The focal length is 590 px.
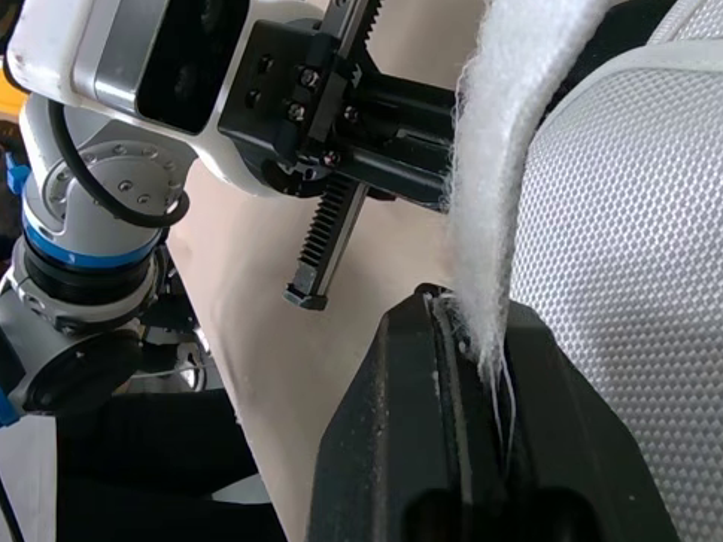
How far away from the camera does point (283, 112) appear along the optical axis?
0.16m

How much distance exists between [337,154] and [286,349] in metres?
0.15

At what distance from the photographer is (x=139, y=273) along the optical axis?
29.9cm

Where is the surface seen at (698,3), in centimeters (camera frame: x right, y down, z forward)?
(6.7, -5.4, 10.9)

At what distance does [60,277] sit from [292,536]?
159mm

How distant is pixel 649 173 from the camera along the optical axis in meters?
0.10

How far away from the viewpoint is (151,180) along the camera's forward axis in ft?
0.79

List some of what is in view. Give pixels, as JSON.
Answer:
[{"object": "fuzzy white strap", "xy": [538, 87]}]

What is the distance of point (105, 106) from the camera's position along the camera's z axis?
5.22 inches

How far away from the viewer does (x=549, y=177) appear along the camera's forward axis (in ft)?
0.39

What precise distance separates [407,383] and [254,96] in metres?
0.12

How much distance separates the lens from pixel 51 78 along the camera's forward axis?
12.5 cm

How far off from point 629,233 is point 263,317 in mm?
249

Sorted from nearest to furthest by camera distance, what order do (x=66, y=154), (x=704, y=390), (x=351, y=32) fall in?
(x=704, y=390) → (x=351, y=32) → (x=66, y=154)

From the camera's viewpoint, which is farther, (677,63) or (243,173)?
(243,173)

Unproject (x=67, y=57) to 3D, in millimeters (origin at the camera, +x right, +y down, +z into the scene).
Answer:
(-61, -45, 124)

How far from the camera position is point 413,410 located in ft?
0.20

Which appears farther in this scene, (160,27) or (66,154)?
(66,154)
